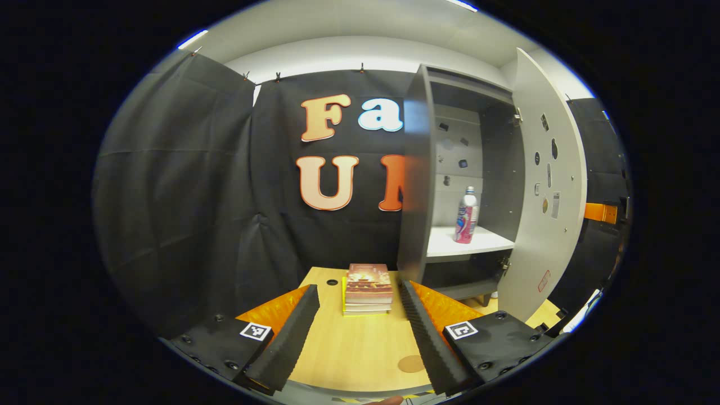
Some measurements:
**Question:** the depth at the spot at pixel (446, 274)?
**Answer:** 67.3 centimetres

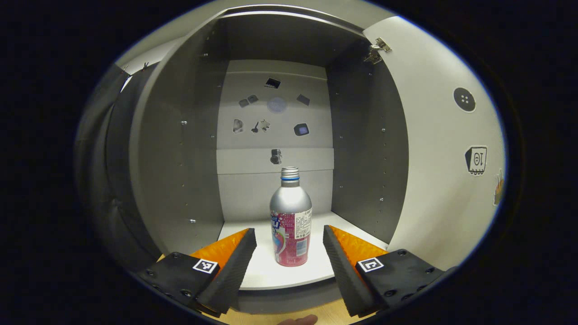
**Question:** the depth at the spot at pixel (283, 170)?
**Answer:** 20.6 centimetres

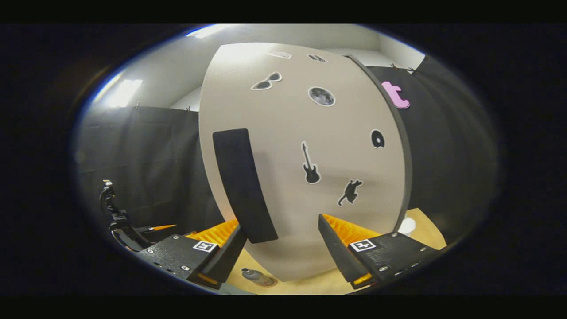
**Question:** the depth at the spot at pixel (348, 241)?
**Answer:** 8.2 centimetres

